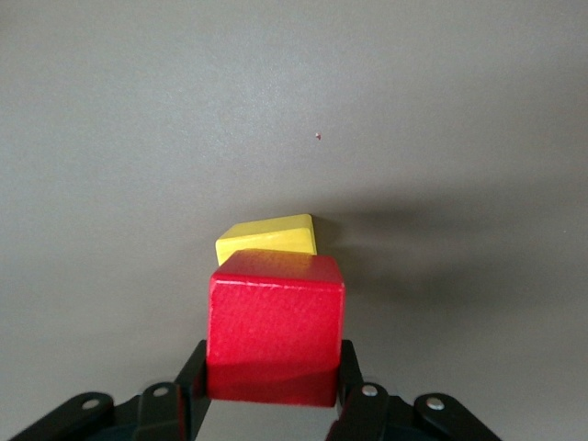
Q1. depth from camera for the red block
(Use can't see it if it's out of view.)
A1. 0.131 m

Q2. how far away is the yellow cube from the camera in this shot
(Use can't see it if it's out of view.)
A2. 0.186 m

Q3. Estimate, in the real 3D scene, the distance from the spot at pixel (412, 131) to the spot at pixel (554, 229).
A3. 0.109 m

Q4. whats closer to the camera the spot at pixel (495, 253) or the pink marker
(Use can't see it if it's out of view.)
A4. can't see it

